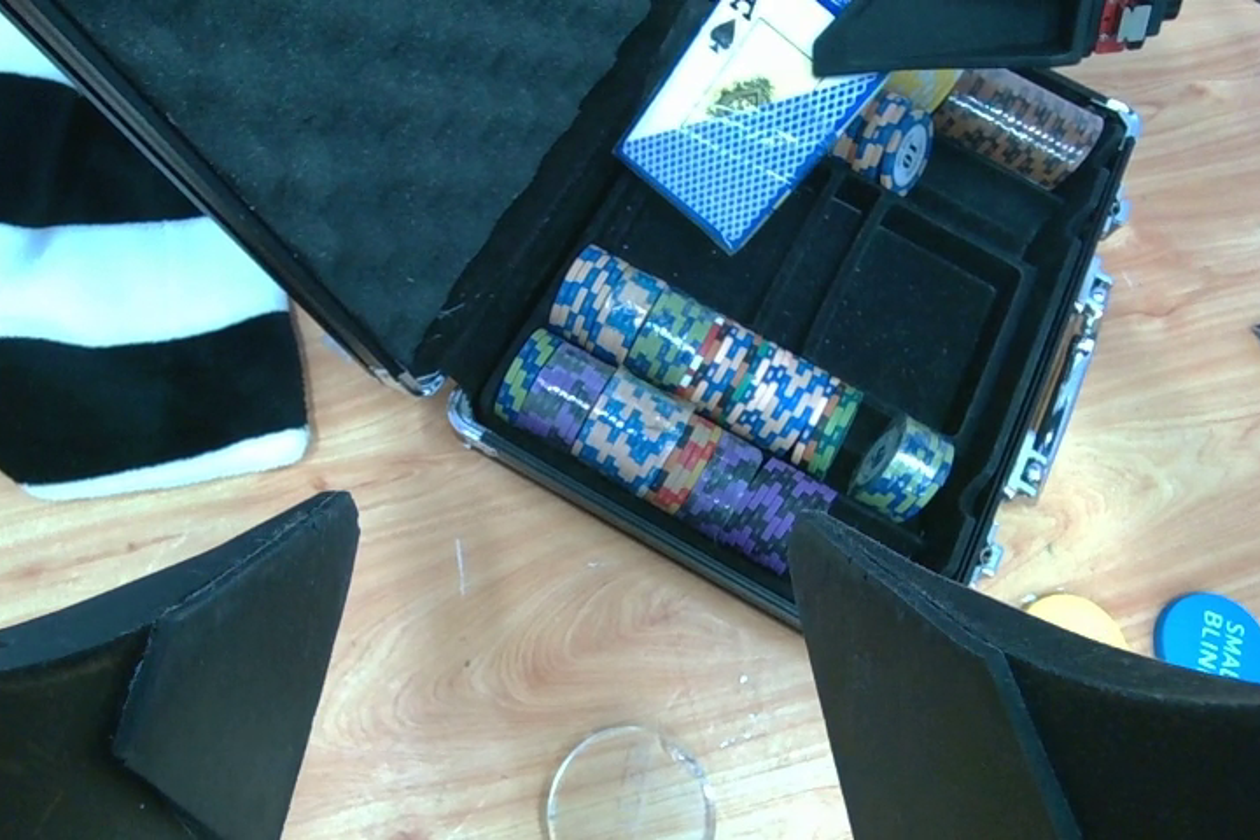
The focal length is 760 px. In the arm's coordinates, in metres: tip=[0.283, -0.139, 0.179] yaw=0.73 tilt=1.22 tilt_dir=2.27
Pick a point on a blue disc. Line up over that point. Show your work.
Blue disc: pixel (1208, 630)
Going straight down, the gripper lands at: (540, 612)
Offset right in the picture ≈ 0.288 m
Offset up in the picture ≈ -0.002 m
Picture right, in the arm's axes = (cos(yaw), sin(yaw)) = (cos(0.73), sin(0.73)) = (0.745, 0.667)
Picture up, in the arm's axes = (-sin(yaw), cos(yaw)) = (-0.667, 0.745)
Move = offset right × picture right + offset up × picture up = 0.288 × (0.745, 0.667) + (-0.002) × (-0.667, 0.745) = (0.216, 0.191) m
Target = tip + move = (0.283, -0.139) + (0.216, 0.191) = (0.499, 0.052) m
Length of the move = √(0.216² + 0.191²) = 0.288 m
Lined up to begin with (within 0.02 m)? 0.288 ≥ 0.02, so no
